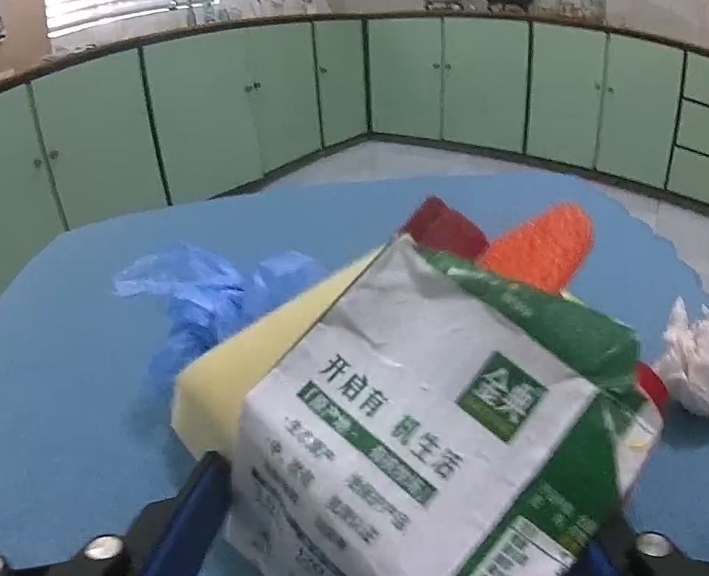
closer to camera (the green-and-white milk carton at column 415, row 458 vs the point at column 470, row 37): the green-and-white milk carton at column 415, row 458
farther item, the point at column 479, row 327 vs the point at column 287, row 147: the point at column 287, row 147
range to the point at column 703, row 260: 125.7 centimeters
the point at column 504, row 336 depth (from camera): 8.7 centimeters
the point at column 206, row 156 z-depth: 168.3 centimeters
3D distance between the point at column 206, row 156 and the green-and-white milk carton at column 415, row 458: 180.6 centimeters
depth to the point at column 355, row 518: 7.5 centimeters
